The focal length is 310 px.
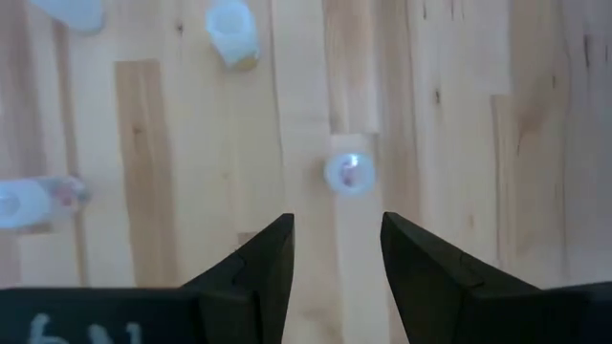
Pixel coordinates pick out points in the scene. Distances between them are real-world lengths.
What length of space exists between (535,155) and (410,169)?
12.6 cm

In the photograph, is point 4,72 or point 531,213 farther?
point 531,213

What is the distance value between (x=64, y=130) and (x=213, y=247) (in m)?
0.15

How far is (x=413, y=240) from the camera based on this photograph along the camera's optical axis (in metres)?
0.08

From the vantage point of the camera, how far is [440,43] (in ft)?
0.93

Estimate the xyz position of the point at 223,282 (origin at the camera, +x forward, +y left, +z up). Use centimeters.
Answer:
(6.0, 1.7, -2.1)

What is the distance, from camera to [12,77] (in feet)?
0.81

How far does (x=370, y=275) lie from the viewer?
0.930 feet

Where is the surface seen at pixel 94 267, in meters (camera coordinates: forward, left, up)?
(0.259, 0.180, -0.077)

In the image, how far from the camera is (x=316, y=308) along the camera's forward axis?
11.00 inches

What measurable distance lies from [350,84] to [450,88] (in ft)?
0.31

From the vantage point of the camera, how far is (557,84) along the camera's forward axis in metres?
0.30

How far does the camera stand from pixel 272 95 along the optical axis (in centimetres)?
26.9

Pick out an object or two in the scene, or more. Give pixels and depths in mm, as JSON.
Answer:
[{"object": "small bluish bottle", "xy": [349, 172], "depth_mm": 237}]

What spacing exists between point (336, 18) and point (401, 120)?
10.7 cm

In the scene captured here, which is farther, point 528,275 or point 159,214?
point 528,275

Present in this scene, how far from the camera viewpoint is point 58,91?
0.824 ft
